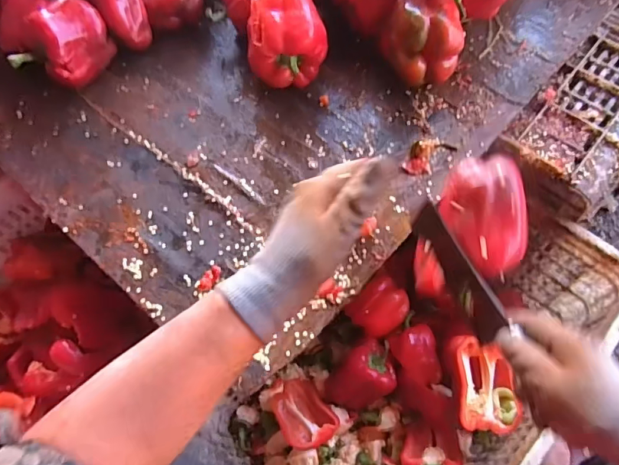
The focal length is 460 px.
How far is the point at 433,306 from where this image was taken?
2.350 feet

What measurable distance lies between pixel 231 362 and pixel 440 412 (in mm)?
431

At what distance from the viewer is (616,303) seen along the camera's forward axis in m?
0.560

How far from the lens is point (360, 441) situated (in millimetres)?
696

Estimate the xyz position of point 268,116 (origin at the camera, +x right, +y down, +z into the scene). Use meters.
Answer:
(-0.050, -0.149, 0.607)

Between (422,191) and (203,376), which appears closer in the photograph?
(203,376)

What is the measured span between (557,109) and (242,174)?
42.8 centimetres

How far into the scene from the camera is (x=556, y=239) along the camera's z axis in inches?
24.06

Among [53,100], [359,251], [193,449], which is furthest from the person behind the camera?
[53,100]

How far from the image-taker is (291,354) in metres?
0.465

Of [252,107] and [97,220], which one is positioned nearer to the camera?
[97,220]

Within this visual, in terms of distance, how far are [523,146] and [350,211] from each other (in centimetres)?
36.7

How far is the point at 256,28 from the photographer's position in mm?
556

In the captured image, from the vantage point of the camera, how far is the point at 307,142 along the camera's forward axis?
582 mm

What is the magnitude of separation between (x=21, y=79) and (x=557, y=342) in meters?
0.723

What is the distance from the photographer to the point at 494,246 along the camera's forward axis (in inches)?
16.03

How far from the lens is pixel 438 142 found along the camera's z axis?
1.841ft

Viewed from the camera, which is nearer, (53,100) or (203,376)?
(203,376)

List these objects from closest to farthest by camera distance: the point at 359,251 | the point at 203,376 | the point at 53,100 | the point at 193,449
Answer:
the point at 203,376, the point at 193,449, the point at 359,251, the point at 53,100

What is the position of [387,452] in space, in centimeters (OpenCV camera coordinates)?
(12.3, 33.9, 67.9)

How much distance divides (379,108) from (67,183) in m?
0.400

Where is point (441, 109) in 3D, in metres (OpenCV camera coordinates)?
(0.174, -0.159, 0.591)

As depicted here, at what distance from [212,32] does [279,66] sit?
163 mm
